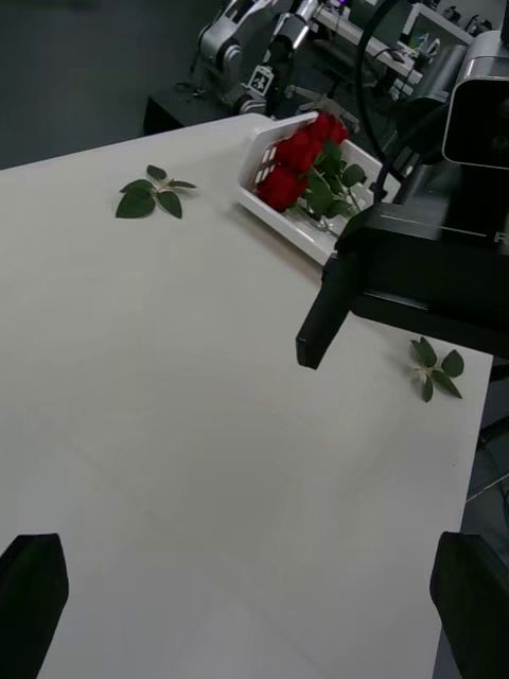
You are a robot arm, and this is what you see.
- If someone looked at this image through the back of the sheet, on which side of the leaf sprig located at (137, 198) would they see the red rose located at (280, 189), left or right?
a. right
b. left
- b
- In the camera image, which one lacks the other on its right side: the serrated leaf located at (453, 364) or the leaf sprig?
a. the leaf sprig
b. the serrated leaf
- b
- In the camera image, the red rose located at (280, 189) is absent from which side of the serrated leaf: right or left?
a. left
b. right
- b
- If a gradient fades the image to black at its bottom edge, which of the red rose located at (280, 189) or the serrated leaf would be dimmed more?
a. the serrated leaf
b. the red rose
- a
